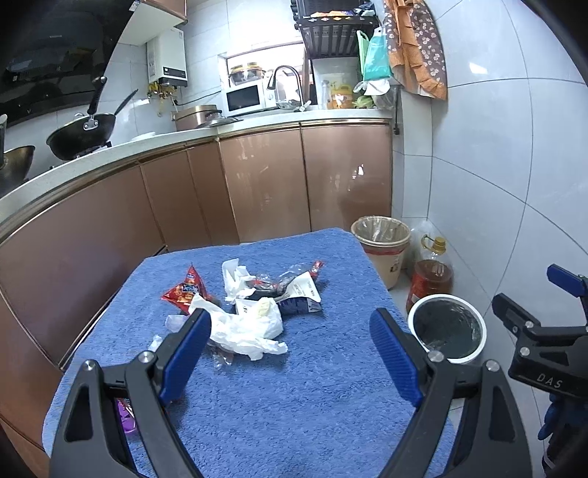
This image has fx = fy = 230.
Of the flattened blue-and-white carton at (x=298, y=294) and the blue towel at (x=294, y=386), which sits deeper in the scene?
the flattened blue-and-white carton
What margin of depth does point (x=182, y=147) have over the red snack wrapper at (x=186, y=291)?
0.444 m
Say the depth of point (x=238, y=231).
1.362 m
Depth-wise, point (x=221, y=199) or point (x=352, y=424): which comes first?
point (x=352, y=424)
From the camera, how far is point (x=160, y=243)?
0.699 m
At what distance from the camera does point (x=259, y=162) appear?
1.124 m
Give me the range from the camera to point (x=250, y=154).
1.106 m
